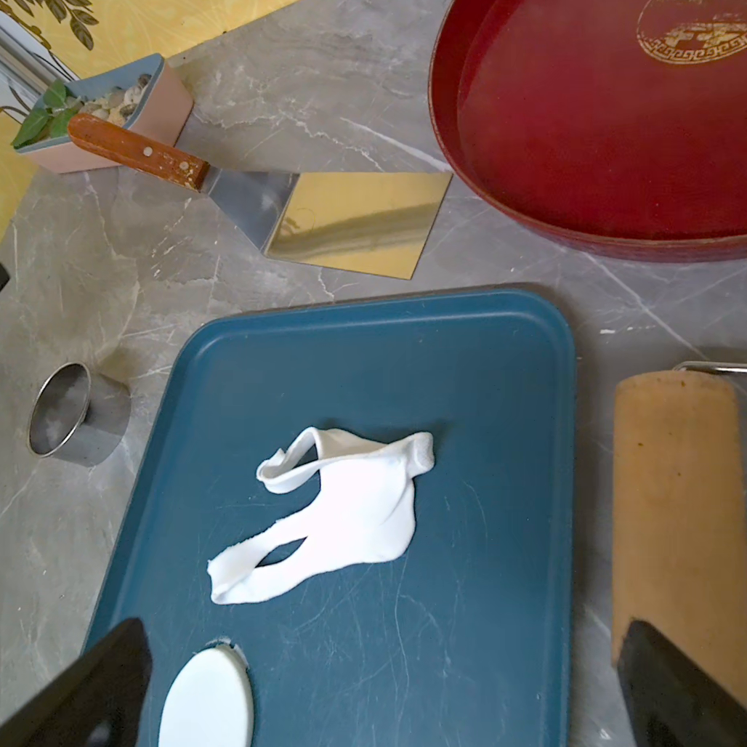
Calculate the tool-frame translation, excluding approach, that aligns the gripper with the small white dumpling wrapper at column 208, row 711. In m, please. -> left 0.085 meters / down 0.165 meters
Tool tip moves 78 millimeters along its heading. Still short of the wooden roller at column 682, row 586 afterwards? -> nope
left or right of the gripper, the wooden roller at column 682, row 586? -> right
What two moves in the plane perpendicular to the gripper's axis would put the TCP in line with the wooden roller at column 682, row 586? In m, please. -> right 0.092 meters / down 0.035 meters
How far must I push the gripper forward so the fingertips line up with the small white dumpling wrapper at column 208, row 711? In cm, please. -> ~8.4 centimeters
